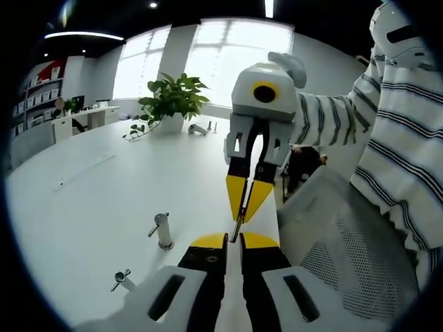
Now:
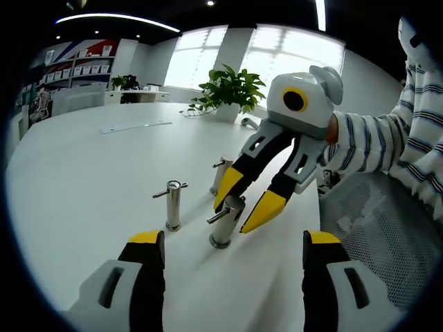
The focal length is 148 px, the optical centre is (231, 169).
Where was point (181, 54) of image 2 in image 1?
[126, 62]
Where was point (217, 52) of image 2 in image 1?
[161, 55]
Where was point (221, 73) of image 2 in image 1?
[160, 83]
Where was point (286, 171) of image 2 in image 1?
moved
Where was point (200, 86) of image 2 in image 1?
[140, 101]
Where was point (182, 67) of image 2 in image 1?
[128, 76]
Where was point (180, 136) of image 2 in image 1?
[123, 174]
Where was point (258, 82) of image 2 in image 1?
[199, 85]
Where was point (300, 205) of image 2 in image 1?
[254, 231]
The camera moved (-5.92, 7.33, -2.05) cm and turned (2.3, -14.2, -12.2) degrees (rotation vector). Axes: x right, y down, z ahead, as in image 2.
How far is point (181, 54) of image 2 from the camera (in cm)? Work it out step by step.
Same point in image 1: (126, 62)
Lens distortion: too large to triangulate
Depth by eye ≈ 284.5 cm
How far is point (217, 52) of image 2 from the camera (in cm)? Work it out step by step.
Same point in image 1: (161, 55)
Lens distortion: too large to triangulate
Depth by eye ≈ 244.6 cm
